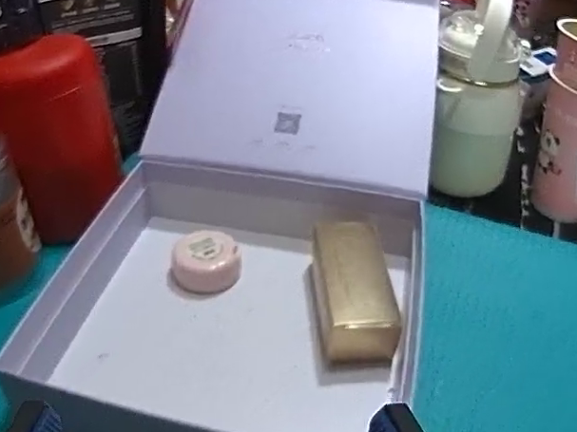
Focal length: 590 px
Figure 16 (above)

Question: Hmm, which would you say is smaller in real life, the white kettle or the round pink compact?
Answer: The round pink compact.

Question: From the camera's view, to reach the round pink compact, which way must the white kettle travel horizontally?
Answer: Left.

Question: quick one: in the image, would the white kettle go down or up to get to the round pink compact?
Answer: Down.

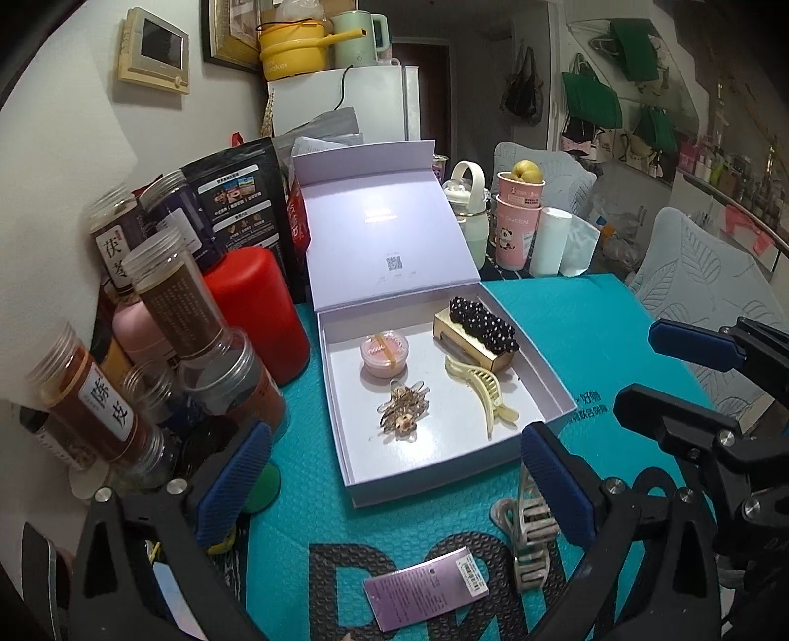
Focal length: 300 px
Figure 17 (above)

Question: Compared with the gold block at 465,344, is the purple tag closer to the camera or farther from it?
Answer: Closer.

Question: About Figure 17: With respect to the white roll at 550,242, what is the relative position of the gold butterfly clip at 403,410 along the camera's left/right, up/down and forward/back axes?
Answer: Left 26.8 cm, down 24.1 cm and back 16.9 cm.

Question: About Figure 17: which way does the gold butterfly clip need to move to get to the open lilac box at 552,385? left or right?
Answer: Right.

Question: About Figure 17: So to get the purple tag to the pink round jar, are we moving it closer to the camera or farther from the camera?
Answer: Farther.

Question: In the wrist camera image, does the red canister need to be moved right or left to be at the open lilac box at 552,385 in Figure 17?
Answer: Right.

